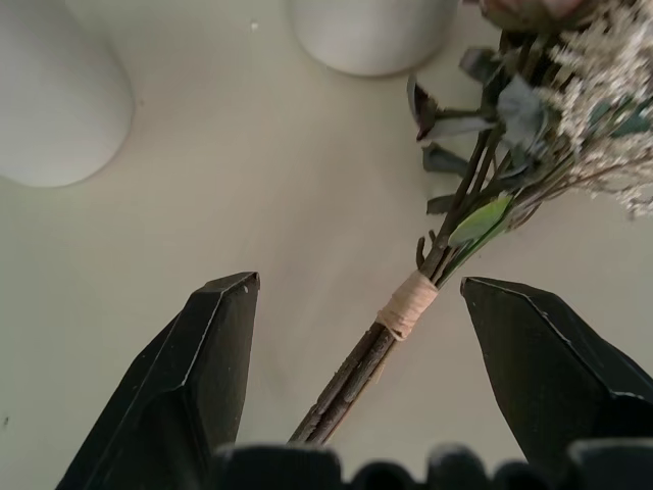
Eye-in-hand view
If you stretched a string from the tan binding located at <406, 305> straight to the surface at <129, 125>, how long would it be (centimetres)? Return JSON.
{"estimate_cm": 17.1}
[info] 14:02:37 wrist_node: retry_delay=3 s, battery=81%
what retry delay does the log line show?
the log line shows a retry delay of 3 s.
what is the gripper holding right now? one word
nothing
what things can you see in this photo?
there's a bundle of flowers with wrapped stems, two white rounded objects, a pale surface and the black gripper jaws.
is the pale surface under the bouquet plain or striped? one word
plain
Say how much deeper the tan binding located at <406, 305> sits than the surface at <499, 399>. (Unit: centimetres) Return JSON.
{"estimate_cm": 5.5}
